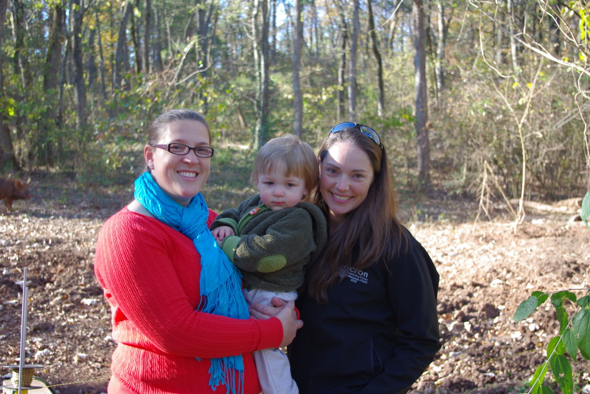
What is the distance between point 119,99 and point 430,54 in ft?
36.1

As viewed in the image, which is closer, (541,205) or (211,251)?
(211,251)

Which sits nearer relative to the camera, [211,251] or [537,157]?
[211,251]

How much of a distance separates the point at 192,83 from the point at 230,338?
12310 millimetres

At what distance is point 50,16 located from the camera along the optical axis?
57.8ft

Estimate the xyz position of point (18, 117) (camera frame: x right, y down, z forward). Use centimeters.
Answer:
(-709, -204, 1293)

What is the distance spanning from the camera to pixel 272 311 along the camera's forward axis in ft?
7.05

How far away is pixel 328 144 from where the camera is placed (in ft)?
8.09

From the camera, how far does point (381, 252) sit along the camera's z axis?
2188mm

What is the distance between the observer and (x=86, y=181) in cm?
1209

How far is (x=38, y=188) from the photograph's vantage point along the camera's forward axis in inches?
491

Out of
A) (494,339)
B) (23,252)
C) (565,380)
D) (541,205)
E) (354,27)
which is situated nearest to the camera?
(565,380)

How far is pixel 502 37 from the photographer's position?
18844mm

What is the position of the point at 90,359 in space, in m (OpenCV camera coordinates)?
(-1.78, 1.42, 4.39)

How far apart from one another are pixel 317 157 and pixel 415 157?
499 inches

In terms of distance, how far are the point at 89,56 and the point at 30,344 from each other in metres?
30.4

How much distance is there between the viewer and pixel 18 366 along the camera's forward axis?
2.19 metres

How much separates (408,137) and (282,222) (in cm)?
1268

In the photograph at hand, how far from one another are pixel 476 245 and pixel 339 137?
6.55m

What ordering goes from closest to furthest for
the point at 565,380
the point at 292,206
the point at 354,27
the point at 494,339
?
the point at 565,380 → the point at 292,206 → the point at 494,339 → the point at 354,27

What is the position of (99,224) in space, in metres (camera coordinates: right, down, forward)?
(-3.60, 0.51, 9.28)

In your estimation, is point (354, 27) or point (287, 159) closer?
point (287, 159)

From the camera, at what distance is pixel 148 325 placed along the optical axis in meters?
1.73
